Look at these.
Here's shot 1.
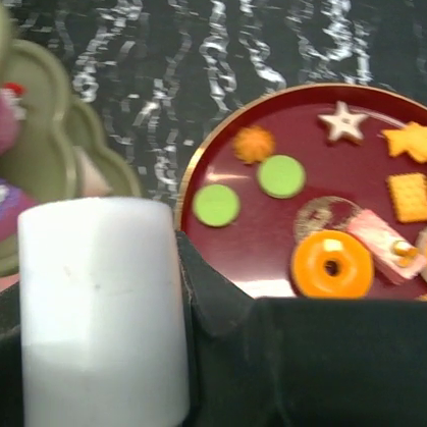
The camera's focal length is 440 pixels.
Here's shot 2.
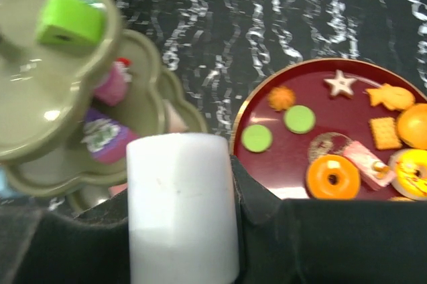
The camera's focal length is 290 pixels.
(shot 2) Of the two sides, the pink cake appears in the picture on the right.
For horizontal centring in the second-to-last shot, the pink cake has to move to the left.
